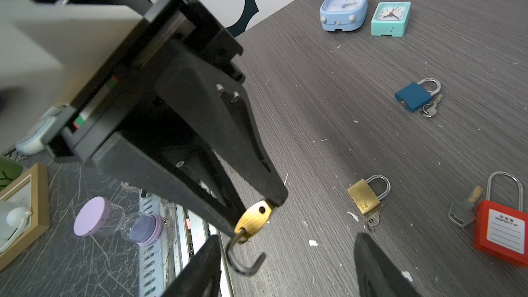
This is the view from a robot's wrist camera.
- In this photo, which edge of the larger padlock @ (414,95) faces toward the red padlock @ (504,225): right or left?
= right
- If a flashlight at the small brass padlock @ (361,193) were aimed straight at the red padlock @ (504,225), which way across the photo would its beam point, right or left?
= right
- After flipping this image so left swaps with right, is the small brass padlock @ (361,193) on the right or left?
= left
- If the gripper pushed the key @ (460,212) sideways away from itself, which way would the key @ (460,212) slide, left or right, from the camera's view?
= right
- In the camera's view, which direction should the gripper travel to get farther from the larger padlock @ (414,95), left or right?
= left
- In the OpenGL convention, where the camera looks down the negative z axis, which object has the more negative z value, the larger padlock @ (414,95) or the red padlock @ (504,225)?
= the larger padlock
